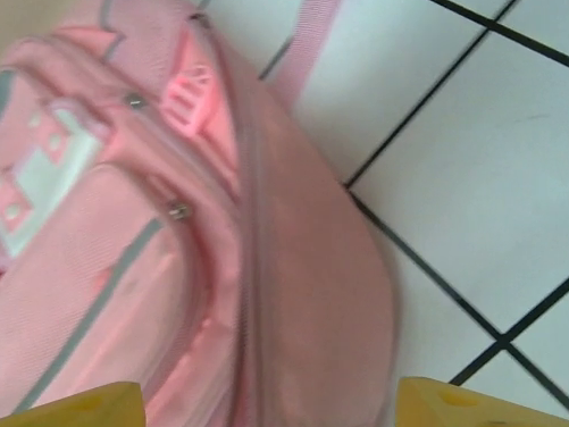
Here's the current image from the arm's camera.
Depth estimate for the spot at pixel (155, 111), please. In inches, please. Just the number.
10.7
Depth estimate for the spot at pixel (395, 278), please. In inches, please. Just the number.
8.2
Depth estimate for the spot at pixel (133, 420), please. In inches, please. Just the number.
3.3
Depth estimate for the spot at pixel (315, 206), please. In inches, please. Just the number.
8.0
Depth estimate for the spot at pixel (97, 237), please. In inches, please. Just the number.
9.3
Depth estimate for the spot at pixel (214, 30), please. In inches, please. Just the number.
10.4
